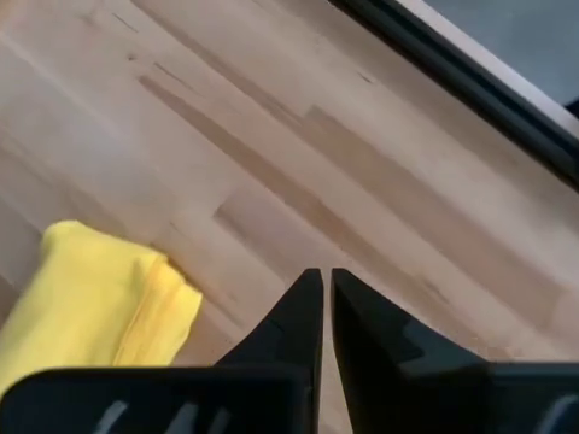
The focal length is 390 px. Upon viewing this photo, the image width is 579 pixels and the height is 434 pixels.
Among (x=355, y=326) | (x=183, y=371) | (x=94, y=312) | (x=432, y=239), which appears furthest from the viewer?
(x=432, y=239)

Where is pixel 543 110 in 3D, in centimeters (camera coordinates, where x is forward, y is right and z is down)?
(27.4, 18.0, -7.6)

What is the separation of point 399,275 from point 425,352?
23.1cm

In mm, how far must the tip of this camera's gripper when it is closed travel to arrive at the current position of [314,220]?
181

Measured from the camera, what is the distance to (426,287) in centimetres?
28.2

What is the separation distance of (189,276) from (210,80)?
0.490 ft

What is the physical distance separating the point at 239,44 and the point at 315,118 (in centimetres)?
8.3

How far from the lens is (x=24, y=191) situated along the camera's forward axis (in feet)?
0.976

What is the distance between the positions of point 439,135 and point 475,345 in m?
0.154

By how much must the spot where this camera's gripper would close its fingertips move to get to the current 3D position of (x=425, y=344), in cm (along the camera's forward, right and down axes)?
(-4.5, 1.1, 0.2)

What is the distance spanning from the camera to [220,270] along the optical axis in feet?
0.946

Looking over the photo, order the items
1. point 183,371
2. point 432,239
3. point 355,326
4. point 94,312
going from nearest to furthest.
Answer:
point 183,371
point 355,326
point 94,312
point 432,239

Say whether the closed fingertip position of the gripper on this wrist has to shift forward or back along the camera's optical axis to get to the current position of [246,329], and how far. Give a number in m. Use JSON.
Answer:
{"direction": "forward", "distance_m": 0.176}

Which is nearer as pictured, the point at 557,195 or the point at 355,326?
the point at 355,326

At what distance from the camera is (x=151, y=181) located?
29.5 cm

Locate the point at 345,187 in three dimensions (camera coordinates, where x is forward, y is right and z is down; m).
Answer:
(0.290, 0.041, -0.022)

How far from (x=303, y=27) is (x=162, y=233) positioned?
0.190 metres

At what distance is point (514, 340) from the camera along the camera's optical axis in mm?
277

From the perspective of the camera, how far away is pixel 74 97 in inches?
11.88

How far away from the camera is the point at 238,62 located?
11.79 inches

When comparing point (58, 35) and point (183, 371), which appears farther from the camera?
point (58, 35)

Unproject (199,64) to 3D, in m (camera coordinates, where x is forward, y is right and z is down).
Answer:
(0.300, -0.069, -0.117)

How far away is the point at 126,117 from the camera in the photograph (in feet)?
0.982

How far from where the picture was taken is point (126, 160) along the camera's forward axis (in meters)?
0.297

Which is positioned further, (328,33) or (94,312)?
(328,33)

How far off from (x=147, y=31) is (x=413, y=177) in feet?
0.763

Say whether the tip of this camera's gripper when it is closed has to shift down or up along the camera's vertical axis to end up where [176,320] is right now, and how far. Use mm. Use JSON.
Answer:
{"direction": "down", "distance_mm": 54}
